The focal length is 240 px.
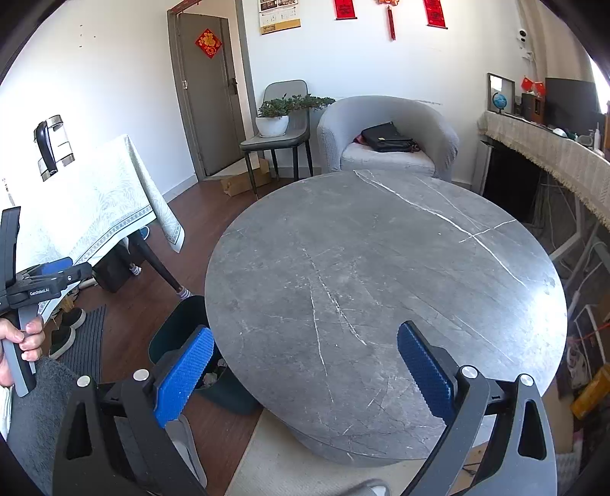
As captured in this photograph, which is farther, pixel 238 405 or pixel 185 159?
pixel 185 159

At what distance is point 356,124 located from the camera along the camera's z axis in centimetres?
128.4

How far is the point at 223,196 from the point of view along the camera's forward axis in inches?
70.86

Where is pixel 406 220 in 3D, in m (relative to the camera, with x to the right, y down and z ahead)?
(0.139, -0.050, 0.297)

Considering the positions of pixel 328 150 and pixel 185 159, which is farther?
pixel 185 159

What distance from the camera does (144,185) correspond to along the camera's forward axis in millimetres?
558

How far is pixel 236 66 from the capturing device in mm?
2067

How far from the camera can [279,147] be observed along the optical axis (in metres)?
1.298

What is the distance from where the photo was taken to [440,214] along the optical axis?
0.996 ft

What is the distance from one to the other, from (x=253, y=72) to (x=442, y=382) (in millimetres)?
2044

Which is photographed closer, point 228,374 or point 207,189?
point 228,374

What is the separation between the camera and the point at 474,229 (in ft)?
0.877

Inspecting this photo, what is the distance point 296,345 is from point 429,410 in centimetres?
11.3

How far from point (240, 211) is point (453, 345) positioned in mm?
1528

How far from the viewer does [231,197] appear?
1.760m

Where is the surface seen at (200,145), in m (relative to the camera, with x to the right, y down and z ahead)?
(-1.108, -1.192, 2.108)

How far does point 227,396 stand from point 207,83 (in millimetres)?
2772

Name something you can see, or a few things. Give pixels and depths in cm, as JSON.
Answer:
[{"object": "round counter", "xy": [385, 305], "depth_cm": 19.5}]
